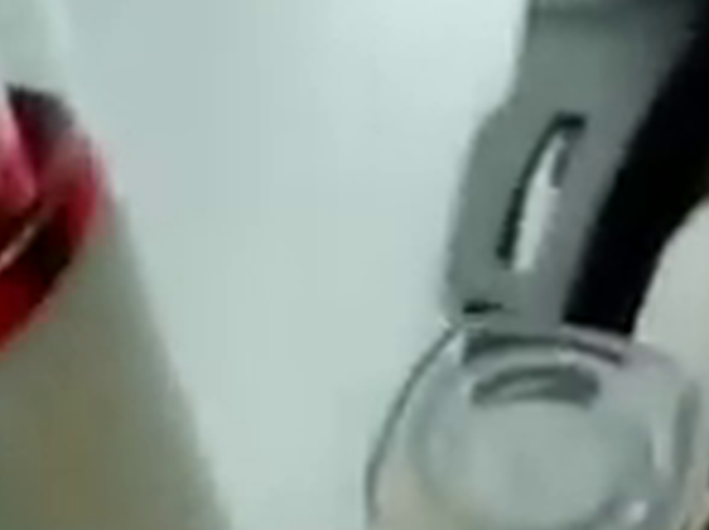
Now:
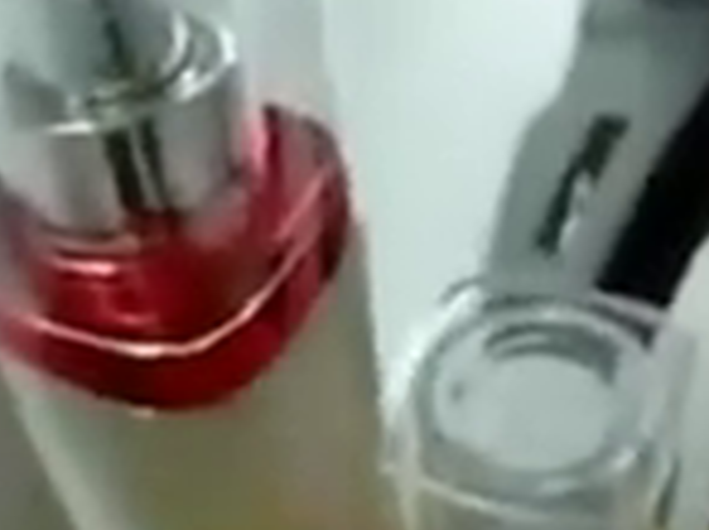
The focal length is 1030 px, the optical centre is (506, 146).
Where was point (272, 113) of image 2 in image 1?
[16, 93]
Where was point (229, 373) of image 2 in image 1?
out of view
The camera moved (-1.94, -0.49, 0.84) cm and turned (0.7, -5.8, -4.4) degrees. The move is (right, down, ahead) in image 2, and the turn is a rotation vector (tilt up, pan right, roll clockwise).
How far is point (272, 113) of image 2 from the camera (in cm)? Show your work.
In image 1: (16, 93)
Lens distortion: too large to triangulate
Depth ≈ 10.5 cm
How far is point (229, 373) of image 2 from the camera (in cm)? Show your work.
In image 1: out of view, so can't triangulate
Depth ≈ 9.6 cm
